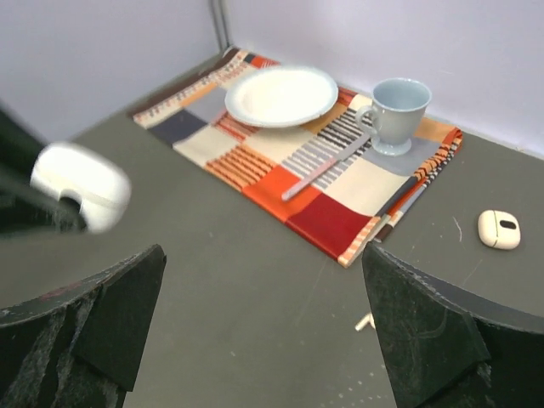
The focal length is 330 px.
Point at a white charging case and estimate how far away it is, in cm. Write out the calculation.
Pixel: (69, 170)
Endpoints: (42, 150), (122, 214)
Size in pixels = √((122 - 42)² + (214 - 150)²) = 102 px
Physical size ≈ 5.5 cm
Distance from the camera = focal length × physical size / size in pixels = 330 × 5.5 / 102 = 17.8 cm
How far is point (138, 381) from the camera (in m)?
0.36
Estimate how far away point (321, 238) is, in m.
0.44
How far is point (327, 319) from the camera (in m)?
0.39
